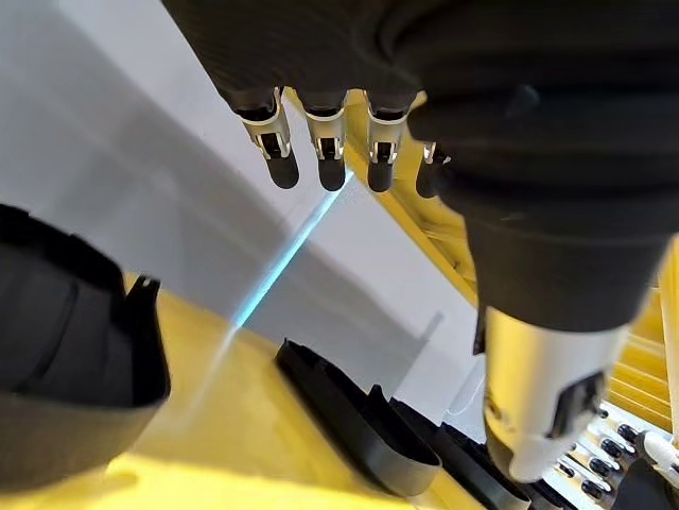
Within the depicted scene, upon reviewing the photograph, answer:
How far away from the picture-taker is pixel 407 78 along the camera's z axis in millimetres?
63

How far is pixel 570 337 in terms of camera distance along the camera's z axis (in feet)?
0.22

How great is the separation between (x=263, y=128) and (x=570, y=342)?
13.7 cm

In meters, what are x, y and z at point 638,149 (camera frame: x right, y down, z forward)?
(0.042, -0.018, 0.048)

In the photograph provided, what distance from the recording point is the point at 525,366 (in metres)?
0.07

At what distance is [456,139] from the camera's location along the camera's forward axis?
6.1 cm

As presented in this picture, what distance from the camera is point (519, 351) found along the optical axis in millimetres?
74

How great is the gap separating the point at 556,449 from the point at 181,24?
132mm

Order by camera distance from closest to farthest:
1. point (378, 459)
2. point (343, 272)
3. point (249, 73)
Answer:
point (249, 73)
point (378, 459)
point (343, 272)

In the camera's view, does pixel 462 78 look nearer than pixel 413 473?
Yes

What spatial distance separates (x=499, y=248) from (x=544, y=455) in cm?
5.6

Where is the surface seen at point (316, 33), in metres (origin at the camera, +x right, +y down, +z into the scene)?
(-0.006, -0.048, 0.067)

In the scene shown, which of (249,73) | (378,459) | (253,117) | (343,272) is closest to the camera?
(249,73)

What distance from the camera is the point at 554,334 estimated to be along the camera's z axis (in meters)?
0.07

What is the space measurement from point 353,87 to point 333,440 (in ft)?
1.21

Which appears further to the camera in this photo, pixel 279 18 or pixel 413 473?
pixel 413 473

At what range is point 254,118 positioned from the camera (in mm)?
137

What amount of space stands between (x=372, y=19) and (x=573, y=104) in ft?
0.12

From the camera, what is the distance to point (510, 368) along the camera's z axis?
0.08 meters

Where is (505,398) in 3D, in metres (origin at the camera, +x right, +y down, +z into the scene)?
(0.039, 0.031, 0.082)

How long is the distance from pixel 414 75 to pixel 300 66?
0.03m

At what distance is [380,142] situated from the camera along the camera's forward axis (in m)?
0.18

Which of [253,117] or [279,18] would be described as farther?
[253,117]
